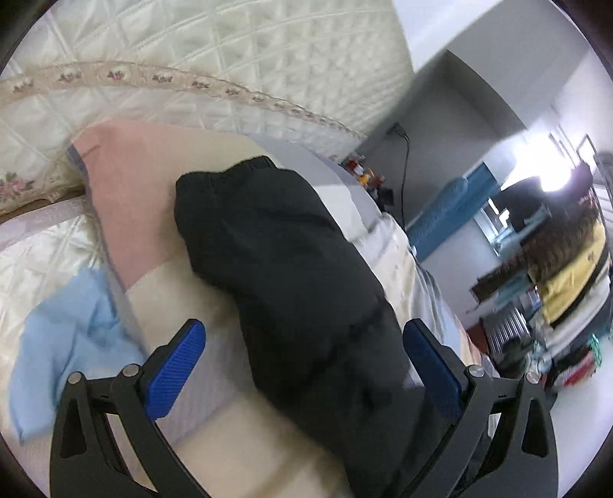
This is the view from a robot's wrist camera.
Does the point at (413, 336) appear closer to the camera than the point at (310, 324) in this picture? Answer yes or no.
Yes.

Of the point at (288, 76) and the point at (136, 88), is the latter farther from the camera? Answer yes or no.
No.

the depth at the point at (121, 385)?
~2.0 in.

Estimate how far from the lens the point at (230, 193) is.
~6.4 in.

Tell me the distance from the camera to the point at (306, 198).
~7.8 in.

